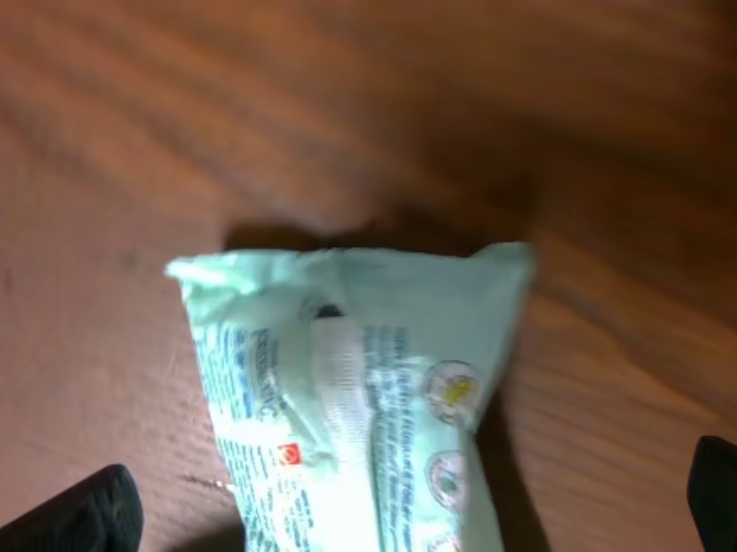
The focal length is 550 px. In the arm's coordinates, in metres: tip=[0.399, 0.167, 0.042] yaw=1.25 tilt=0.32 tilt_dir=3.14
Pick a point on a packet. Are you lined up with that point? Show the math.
Packet: at (352, 337)
Spot straight below the gripper: (408, 446)
Error right in the picture ≈ -0.012 m
Error up in the picture ≈ 0.024 m
Picture right, in the arm's axes = (cos(yaw), sin(yaw)) = (cos(1.25), sin(1.25)) = (0.315, 0.949)
Picture up, in the arm's axes = (-sin(yaw), cos(yaw)) = (-0.949, 0.315)
Move = error right × picture right + error up × picture up = -0.012 × (0.315, 0.949) + 0.024 × (-0.949, 0.315) = (-0.027, -0.004) m
Goal = tip + move = (0.399, 0.167) + (-0.027, -0.004) = (0.372, 0.163) m
Distance to move = √((-0.027)² + (-0.004)²) = 0.027 m
Lined up (within 0.02 m)? 0.027 ≥ 0.02, so no
